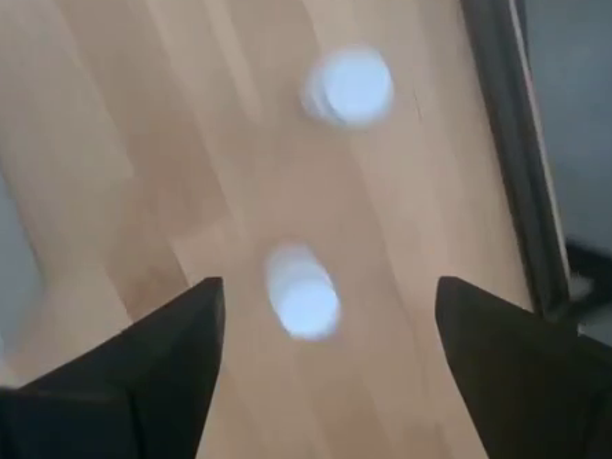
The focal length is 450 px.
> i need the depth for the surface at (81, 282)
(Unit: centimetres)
29.8 centimetres.
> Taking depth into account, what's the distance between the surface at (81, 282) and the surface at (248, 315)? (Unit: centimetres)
11.9 centimetres.
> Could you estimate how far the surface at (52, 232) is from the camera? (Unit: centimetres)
28.6 centimetres.
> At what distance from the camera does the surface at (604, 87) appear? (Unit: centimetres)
124.3 centimetres.
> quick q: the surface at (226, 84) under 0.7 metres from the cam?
Yes.
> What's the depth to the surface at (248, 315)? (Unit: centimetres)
32.7 centimetres.
